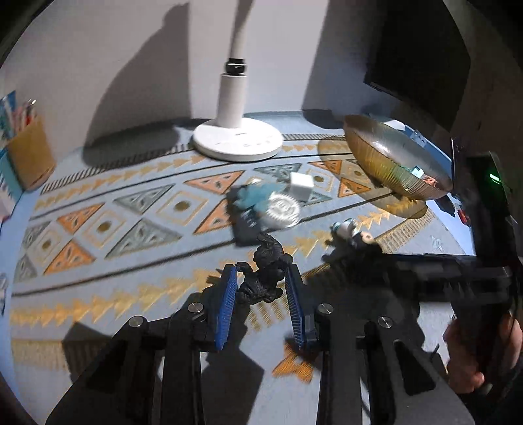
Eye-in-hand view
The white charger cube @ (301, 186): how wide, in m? 0.029m.
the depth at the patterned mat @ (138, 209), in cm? 20.2cm.
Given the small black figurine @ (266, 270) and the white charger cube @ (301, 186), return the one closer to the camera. The small black figurine.
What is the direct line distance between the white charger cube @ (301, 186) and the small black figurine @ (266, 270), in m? 0.134m.
